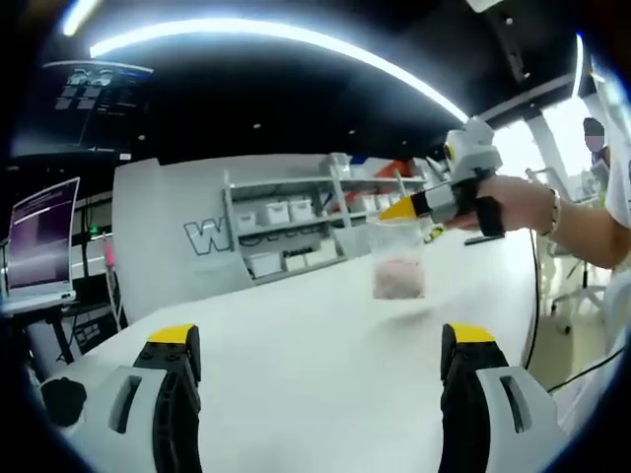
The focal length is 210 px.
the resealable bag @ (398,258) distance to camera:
234 millimetres
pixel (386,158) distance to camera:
4454 millimetres
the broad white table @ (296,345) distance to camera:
257 millimetres
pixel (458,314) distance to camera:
201 millimetres
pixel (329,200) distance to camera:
3552 millimetres
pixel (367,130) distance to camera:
3302 millimetres
